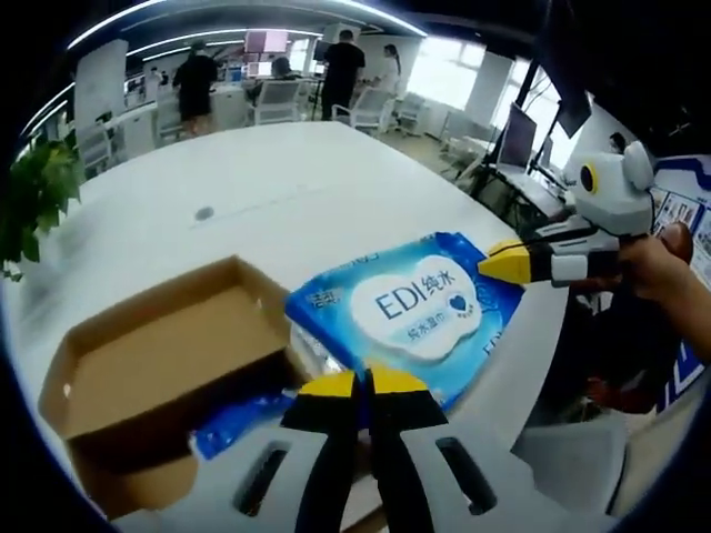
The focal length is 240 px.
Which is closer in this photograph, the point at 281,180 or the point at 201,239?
the point at 201,239

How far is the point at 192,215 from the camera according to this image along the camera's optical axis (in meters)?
0.351

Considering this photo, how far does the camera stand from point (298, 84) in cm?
184.5

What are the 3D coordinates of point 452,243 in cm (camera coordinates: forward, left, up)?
(20.7, -8.2, 1.9)

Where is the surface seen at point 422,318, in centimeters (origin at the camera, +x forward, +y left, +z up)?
(14.7, -3.8, -3.5)

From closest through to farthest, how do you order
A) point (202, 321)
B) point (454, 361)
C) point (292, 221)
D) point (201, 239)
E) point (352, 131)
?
point (454, 361), point (202, 321), point (201, 239), point (292, 221), point (352, 131)

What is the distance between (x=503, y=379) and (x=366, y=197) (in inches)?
17.46

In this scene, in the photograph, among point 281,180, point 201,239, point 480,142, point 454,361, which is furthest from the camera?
point 480,142

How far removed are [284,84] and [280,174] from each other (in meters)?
2.107

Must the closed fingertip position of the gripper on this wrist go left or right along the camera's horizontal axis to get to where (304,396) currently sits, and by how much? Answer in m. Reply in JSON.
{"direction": "left", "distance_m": 0.019}

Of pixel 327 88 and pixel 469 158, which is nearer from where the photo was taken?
pixel 469 158

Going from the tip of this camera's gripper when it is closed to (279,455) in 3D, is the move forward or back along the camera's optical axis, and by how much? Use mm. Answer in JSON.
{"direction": "back", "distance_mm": 79}

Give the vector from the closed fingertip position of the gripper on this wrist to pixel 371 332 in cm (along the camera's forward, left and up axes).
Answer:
(0.6, -0.7, 1.2)

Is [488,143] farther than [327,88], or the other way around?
[327,88]

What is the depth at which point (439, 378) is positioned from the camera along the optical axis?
12.4cm

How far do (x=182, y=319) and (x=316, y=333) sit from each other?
0.676ft

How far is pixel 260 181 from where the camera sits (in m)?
0.470

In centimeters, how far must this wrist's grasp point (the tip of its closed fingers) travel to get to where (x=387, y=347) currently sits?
1.6

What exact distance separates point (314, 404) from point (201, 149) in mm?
824

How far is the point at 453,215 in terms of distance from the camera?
0.546 metres

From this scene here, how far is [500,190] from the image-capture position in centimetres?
148.8

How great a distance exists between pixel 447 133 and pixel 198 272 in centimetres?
499.3

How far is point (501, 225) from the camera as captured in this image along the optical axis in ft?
1.933

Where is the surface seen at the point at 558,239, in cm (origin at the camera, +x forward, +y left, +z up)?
(16.1, -17.9, 2.3)

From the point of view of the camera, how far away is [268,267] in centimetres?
31.7

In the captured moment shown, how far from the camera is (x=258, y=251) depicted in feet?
1.090

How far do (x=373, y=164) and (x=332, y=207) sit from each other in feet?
0.949
